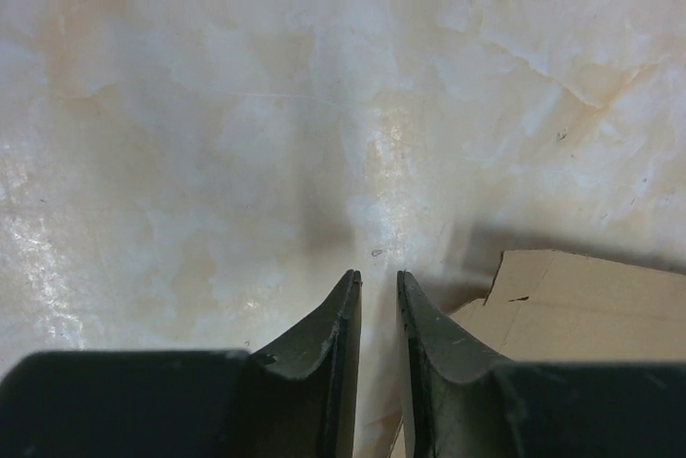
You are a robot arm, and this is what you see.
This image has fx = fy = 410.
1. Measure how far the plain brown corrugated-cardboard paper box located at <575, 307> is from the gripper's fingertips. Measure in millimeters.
135 mm
